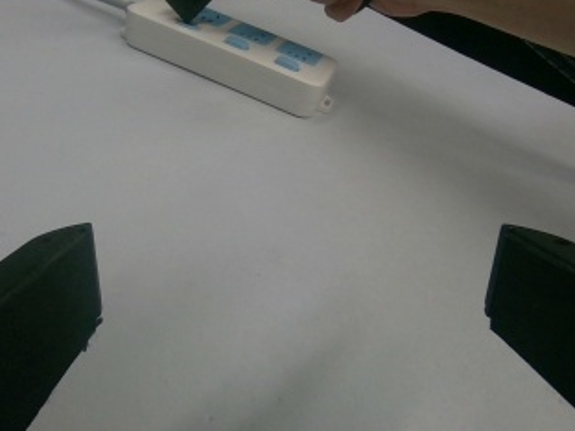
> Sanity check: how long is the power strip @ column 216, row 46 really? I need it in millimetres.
About 166 millimetres.
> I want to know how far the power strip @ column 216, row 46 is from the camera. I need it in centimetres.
Around 29.7 centimetres.
